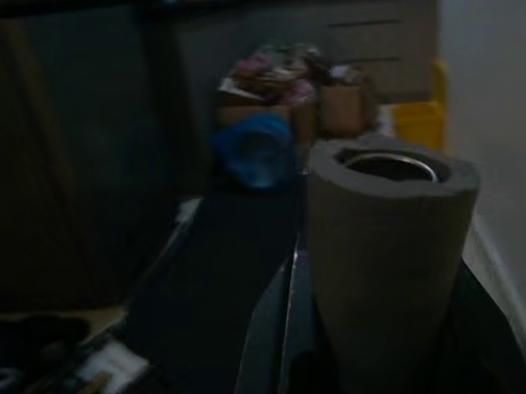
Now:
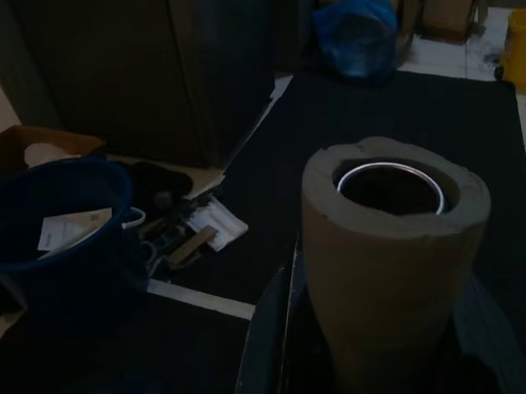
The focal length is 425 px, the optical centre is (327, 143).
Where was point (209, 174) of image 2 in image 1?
[109, 313]
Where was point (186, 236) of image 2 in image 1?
[76, 388]
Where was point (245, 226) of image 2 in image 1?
[146, 362]
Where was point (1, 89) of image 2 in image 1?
out of view
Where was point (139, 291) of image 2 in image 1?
out of view
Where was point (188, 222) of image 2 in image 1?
[79, 372]
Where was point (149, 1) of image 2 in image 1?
[25, 148]
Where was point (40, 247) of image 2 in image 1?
out of view
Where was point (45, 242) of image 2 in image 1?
out of view
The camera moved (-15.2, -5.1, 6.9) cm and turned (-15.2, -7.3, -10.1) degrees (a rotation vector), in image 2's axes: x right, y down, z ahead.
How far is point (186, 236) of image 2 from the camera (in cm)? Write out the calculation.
In image 1: (76, 388)
Lens distortion: small
Without the rotation = (76, 388) rotated by (15.2, 7.3, 10.1) degrees = (139, 211)
Shift in x = 139 - 186 = -47 px
Pixels from centre = 139 - 327 = -188 px
Depth = (focal length * move right - pixels from centre * move ahead) / shift = (425 * (-15.2) - (-188) * 6.9) / (-47) = (-6460 - (-1297.2)) / (-47) = -5162.8 / (-47) = 109.8 cm
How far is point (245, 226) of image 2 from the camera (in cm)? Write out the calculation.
In image 1: (146, 362)
Lens distortion: small
Without the rotation = (146, 362) rotated by (15.2, 7.3, 10.1) degrees = (197, 203)
Shift in x = 197 - 245 = -48 px
Pixels from centre = 197 - 327 = -130 px
Depth = (focal length * move right - pixels from centre * move ahead) / shift = (425 * (-15.2) - (-130) * 6.9) / (-48) = (-6460 - (-897)) / (-48) = -5563 / (-48) = 115.9 cm
